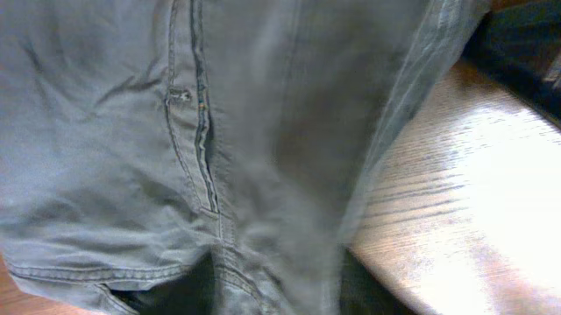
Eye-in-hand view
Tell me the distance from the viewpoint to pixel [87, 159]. About 21.0 cm
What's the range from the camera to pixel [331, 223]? About 21.6 cm
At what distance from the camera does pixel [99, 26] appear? About 17.8 cm
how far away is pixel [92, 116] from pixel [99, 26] About 6.0 cm
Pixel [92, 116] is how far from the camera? About 19.7 cm
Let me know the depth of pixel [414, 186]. About 21.1 cm
